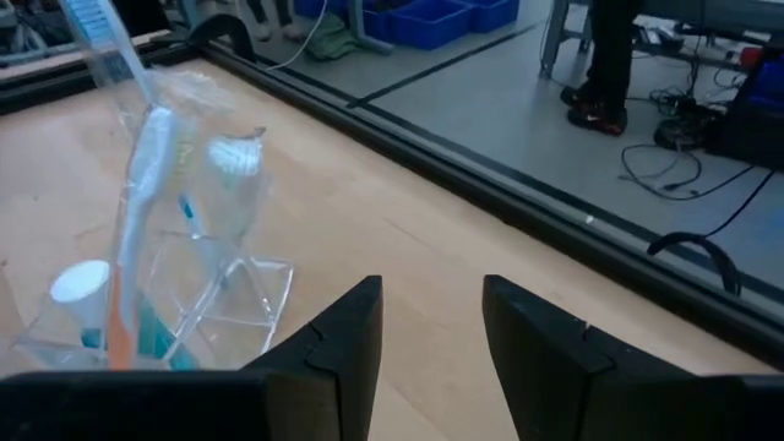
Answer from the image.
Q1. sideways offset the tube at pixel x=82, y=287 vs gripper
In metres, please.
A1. Left by 0.138 metres

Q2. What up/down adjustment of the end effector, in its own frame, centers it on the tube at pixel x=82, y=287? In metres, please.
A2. Down by 0.026 metres

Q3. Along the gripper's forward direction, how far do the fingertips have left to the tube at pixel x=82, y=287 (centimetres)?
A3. 4.5 centimetres

